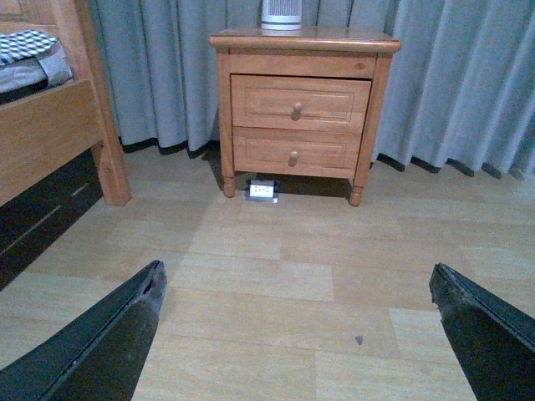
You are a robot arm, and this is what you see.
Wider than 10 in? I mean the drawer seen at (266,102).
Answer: nope
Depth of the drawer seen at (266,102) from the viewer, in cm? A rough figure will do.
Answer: 93
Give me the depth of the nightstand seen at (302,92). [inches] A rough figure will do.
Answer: 36
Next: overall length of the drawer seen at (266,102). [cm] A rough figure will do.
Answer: 37
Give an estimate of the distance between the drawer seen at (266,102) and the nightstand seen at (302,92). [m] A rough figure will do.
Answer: 0.10
